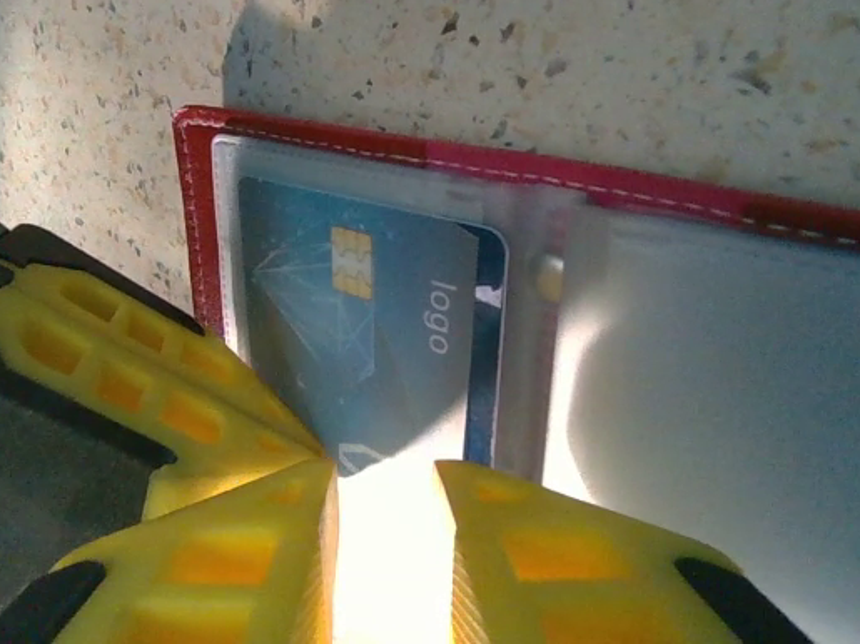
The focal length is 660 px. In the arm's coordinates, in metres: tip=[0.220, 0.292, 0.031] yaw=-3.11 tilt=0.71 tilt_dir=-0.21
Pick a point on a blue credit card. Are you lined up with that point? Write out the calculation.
Blue credit card: at (373, 327)
Going straight down, the gripper lands at: (448, 441)
Offset right in the picture ~ -0.014 m
Offset up in the picture ~ 0.016 m
Picture right, in the arm's axes = (cos(yaw), sin(yaw)) = (cos(-3.11), sin(-3.11)) = (-1.000, -0.032)
Picture up, in the arm's axes = (-sin(yaw), cos(yaw)) = (0.032, -1.000)
Move = offset right * picture right + offset up * picture up = -0.014 * (-1.000, -0.032) + 0.016 * (0.032, -1.000) = (0.015, -0.016) m
New position = tip + move = (0.220, 0.292) + (0.015, -0.016) = (0.235, 0.276) m
Length of the move = sqrt(0.015**2 + (-0.016)**2) = 0.022 m
Lined up (within 0.02 m)? 0.022 >= 0.02, so no
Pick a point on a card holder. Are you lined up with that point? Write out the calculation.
Card holder: at (723, 377)
Going straight down, the gripper lands at: (448, 441)
Offset right in the picture ~ 0.037 m
Offset up in the picture ~ 0.023 m
Picture right, in the arm's axes = (cos(yaw), sin(yaw)) = (cos(-3.11), sin(-3.11)) = (-1.000, -0.032)
Picture up, in the arm's axes = (-sin(yaw), cos(yaw)) = (0.032, -1.000)
Move = offset right * picture right + offset up * picture up = 0.037 * (-1.000, -0.032) + 0.023 * (0.032, -1.000) = (-0.036, -0.024) m
New position = tip + move = (0.220, 0.292) + (-0.036, -0.024) = (0.184, 0.268) m
Length of the move = sqrt((-0.036)**2 + (-0.024)**2) = 0.043 m
Lined up (within 0.02 m)? 0.043 >= 0.02, so no
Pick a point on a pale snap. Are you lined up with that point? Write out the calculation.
Pale snap: at (551, 281)
Going straight down, the gripper lands at: (448, 441)
Offset right in the picture ~ 0.015 m
Offset up in the picture ~ 0.031 m
Picture right, in the arm's axes = (cos(yaw), sin(yaw)) = (cos(-3.11), sin(-3.11)) = (-1.000, -0.032)
Picture up, in the arm's axes = (-sin(yaw), cos(yaw)) = (0.032, -1.000)
Move = offset right * picture right + offset up * picture up = 0.015 * (-1.000, -0.032) + 0.031 * (0.032, -1.000) = (-0.014, -0.031) m
New position = tip + move = (0.220, 0.292) + (-0.014, -0.031) = (0.206, 0.261) m
Length of the move = sqrt((-0.014)**2 + (-0.031)**2) = 0.034 m
Lined up (within 0.02 m)? 0.034 >= 0.02, so no
